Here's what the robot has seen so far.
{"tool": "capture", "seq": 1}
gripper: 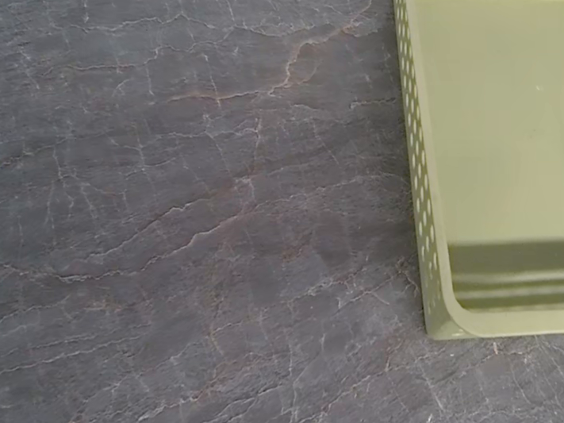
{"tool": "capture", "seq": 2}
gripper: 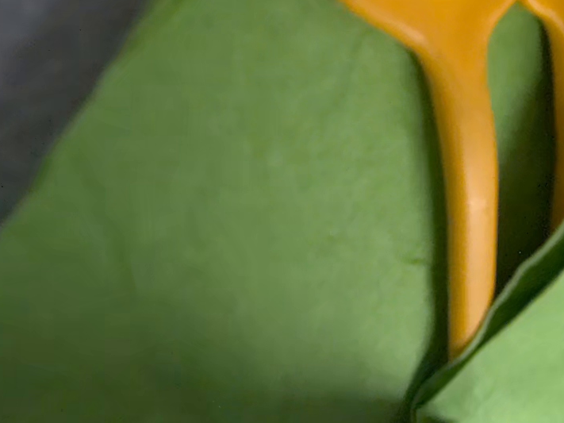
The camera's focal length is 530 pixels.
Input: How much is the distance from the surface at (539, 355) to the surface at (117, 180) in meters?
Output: Straight line: 0.073m.
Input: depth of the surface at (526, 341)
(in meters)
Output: It's roughly 0.084m from the lens.
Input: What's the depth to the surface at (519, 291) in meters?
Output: The camera is 0.080m from the surface at (519, 291).
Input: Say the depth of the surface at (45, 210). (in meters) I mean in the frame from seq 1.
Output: Somewhere near 0.362m.
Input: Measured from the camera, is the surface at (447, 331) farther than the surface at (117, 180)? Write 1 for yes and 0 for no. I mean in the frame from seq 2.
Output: 1
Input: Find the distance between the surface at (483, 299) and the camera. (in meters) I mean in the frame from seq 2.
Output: Somewhere near 0.077m.
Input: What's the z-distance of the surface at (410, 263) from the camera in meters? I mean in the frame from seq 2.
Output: Somewhere near 0.075m.
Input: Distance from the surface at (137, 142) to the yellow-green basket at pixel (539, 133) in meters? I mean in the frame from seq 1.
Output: About 0.280m.
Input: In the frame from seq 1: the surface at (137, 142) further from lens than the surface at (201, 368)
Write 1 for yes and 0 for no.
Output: 1
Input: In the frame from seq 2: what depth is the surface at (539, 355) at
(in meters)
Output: I'd say 0.088m.
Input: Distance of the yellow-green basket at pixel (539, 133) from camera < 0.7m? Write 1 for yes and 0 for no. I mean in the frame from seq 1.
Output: 1
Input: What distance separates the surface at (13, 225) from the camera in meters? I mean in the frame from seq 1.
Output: The surface at (13, 225) sits about 0.360m away.
